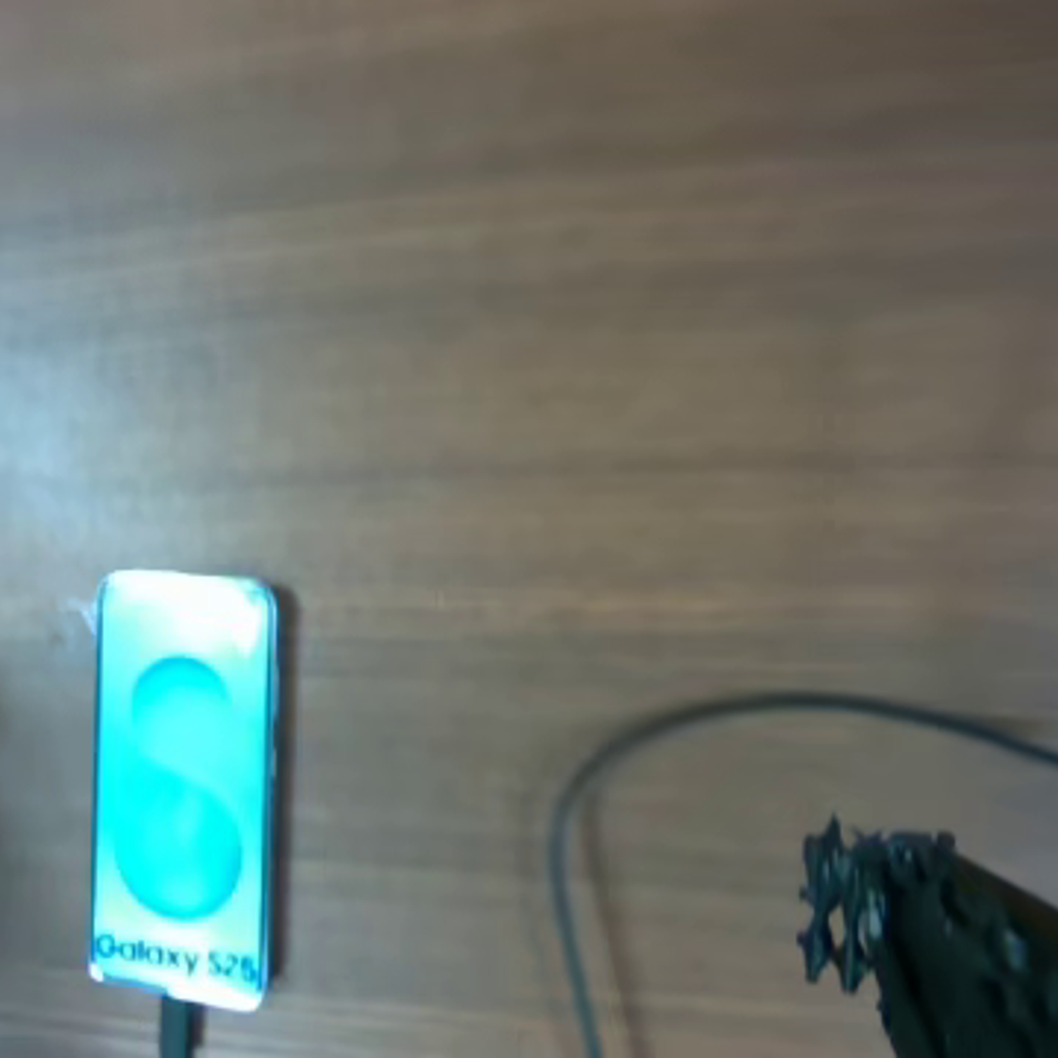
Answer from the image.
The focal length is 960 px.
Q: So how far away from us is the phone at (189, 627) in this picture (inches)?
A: 13.3 in.
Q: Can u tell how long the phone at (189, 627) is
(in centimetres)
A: 15.1 cm.
